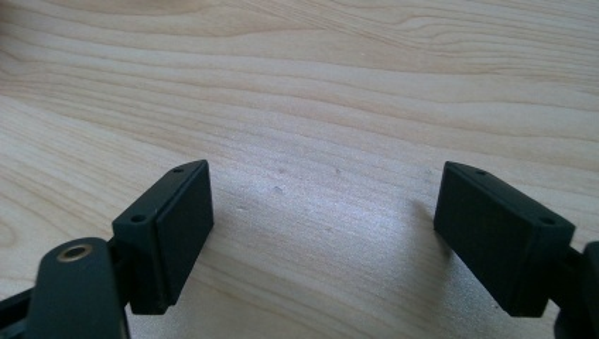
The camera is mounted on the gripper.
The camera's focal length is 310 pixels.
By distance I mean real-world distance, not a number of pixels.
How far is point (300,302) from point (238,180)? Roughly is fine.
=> The distance separating point (300,302) and point (238,180) is roughly 2 in.
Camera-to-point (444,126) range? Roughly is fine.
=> As far as I can tell, point (444,126) is 5 in from the camera.
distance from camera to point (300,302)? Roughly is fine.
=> The estimated depth of point (300,302) from the camera is 4 in.
